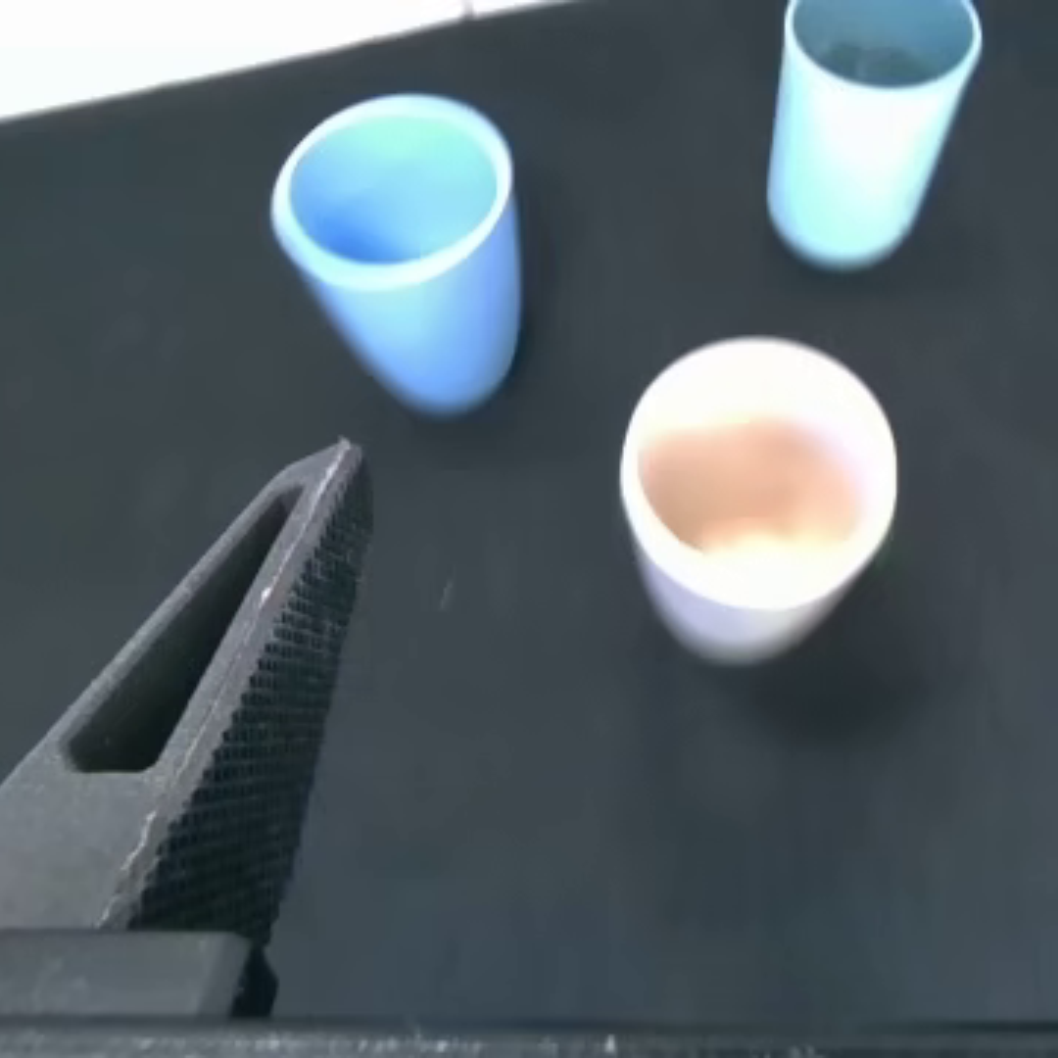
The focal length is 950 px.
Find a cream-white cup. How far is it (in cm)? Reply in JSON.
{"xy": [736, 606], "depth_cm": 27.1}
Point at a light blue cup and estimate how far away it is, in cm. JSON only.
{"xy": [392, 201], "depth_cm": 36.2}
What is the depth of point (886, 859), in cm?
32.1
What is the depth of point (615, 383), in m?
0.406
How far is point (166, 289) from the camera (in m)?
0.439
